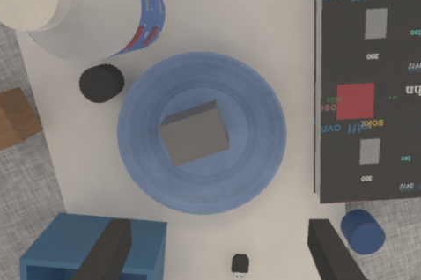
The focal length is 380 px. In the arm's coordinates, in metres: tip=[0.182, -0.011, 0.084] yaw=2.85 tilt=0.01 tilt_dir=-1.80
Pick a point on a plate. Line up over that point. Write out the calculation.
Plate: pixel (242, 119)
Spot straight below the gripper: (220, 136)
Error right in the image ≈ 0.020 m
Error up in the image ≈ 0.006 m
Image right, in the arm's axes = (cos(yaw), sin(yaw)) = (cos(2.85), sin(2.85)) = (-0.958, 0.287)
Image up, in the arm's axes = (-sin(yaw), cos(yaw)) = (-0.287, -0.958)
Move = error right · image right + error up · image up = 0.020 · (-0.958, 0.287) + 0.006 · (-0.287, -0.958) = (-0.021, 0.000) m
New position = tip + move = (0.182, -0.011) + (-0.021, 0.000) = (0.161, -0.011) m
Distance to move = √((-0.021)² + 0.000²) = 0.021 m
Lined up before the move (within 0.02 m)? 0.021 ≥ 0.02, so no
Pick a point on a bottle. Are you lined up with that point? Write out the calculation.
Bottle: pixel (86, 18)
Spot straight below the gripper: (220, 136)
Error right in the image ≈ -0.066 m
Error up in the image ≈ 0.093 m
Image right, in the arm's axes = (cos(yaw), sin(yaw)) = (cos(2.85), sin(2.85)) = (-0.958, 0.287)
Image up, in the arm's axes = (-sin(yaw), cos(yaw)) = (-0.287, -0.958)
Move = error right · image right + error up · image up = -0.066 · (-0.958, 0.287) + 0.093 · (-0.287, -0.958) = (0.037, -0.108) m
New position = tip + move = (0.182, -0.011) + (0.037, -0.108) = (0.219, -0.119) m
Distance to move = √(0.037² + (-0.108)²) = 0.114 m
Lined up (within 0.02 m)? 0.114 ≥ 0.02, so no
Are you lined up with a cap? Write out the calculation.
Cap: pixel (102, 83)
Spot straight below the gripper: (220, 136)
Error right in the image ≈ -0.103 m
Error up in the image ≈ 0.043 m
Image right, in the arm's axes = (cos(yaw), sin(yaw)) = (cos(2.85), sin(2.85)) = (-0.958, 0.287)
Image up, in the arm's axes = (-sin(yaw), cos(yaw)) = (-0.287, -0.958)
Move = error right · image right + error up · image up = -0.103 · (-0.958, 0.287) + 0.043 · (-0.287, -0.958) = (0.086, -0.071) m
New position = tip + move = (0.182, -0.011) + (0.086, -0.071) = (0.268, -0.082) m
Distance to move = √(0.086² + (-0.071)²) = 0.112 m
Lined up (within 0.02 m)? 0.112 ≥ 0.02, so no
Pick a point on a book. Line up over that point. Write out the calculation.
Book: pixel (402, 88)
Spot straight below the gripper: (220, 136)
Error right in the image ≈ 0.161 m
Error up in the image ≈ 0.041 m
Image right, in the arm's axes = (cos(yaw), sin(yaw)) = (cos(2.85), sin(2.85)) = (-0.958, 0.287)
Image up, in the arm's axes = (-sin(yaw), cos(yaw)) = (-0.287, -0.958)
Move = error right · image right + error up · image up = 0.161 · (-0.958, 0.287) + 0.041 · (-0.287, -0.958) = (-0.166, 0.007) m
New position = tip + move = (0.182, -0.011) + (-0.166, 0.007) = (0.016, -0.004) m
Distance to move = √((-0.166)² + 0.007²) = 0.166 m
Lined up before the move (within 0.02 m)? 0.166 ≥ 0.02, so no
